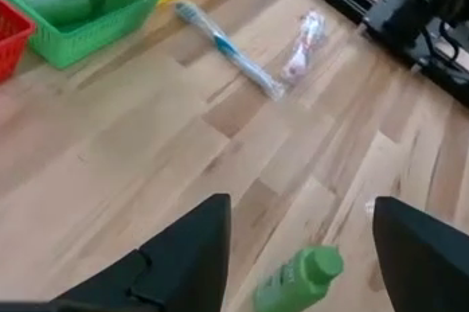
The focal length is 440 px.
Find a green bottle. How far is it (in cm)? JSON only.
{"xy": [294, 288], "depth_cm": 30.1}
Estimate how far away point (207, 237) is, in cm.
8.1
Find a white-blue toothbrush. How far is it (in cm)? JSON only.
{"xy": [187, 8], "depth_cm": 52.9}
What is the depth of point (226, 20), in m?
0.57
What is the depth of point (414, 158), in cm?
56.5
